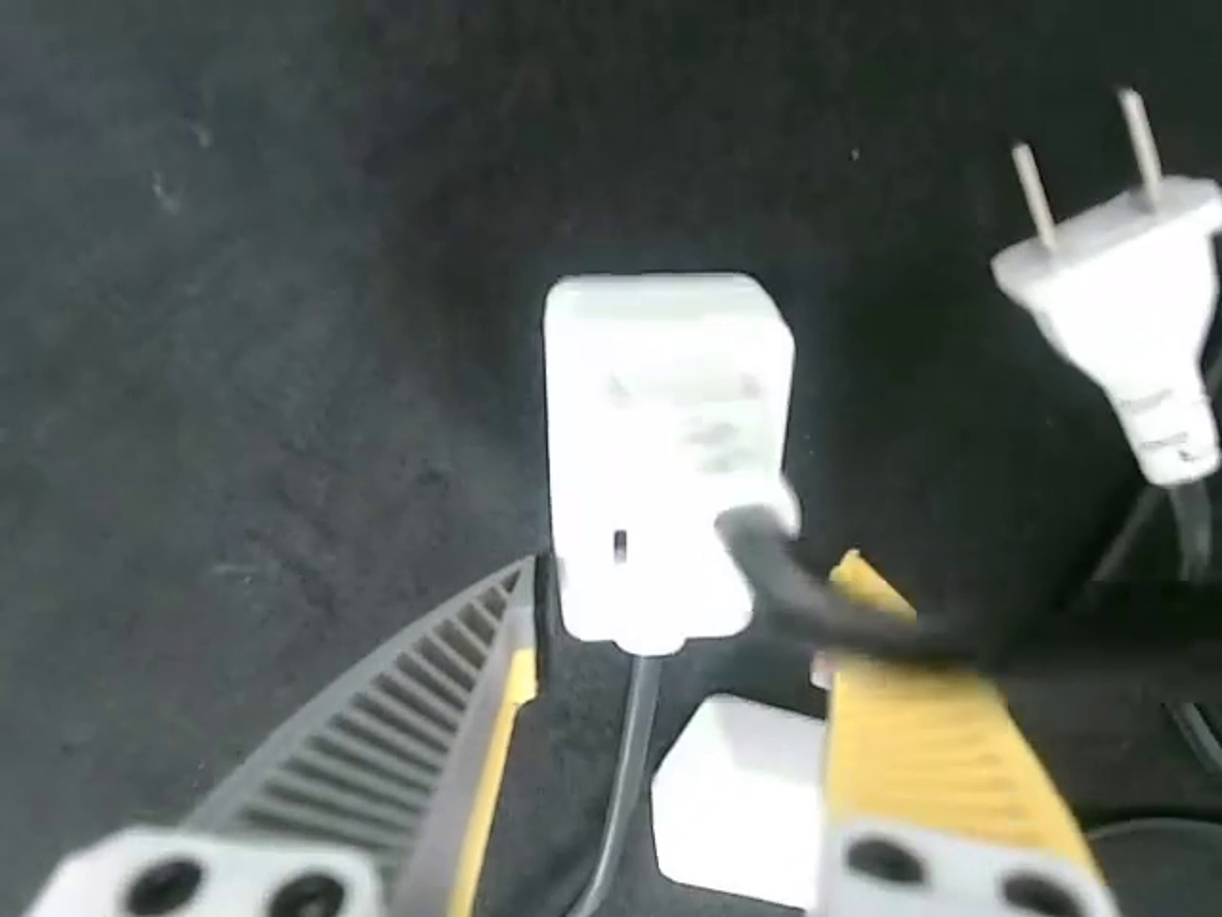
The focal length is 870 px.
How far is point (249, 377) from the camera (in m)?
0.12
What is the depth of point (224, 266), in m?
0.11
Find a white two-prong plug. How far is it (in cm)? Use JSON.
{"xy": [1117, 287], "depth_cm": 10.6}
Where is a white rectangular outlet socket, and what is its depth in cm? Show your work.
Location: (659, 423)
Opposite edges: (549, 484), (782, 477)
Span in the image = √((782 − 549)² + (484 − 477)²) = 233 px
True span ≈ 2.9 cm
Distance from the camera = focal length × true span / span in the image = 870 × 2.9 / 233 = 10.8 cm
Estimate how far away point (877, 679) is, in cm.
9.5
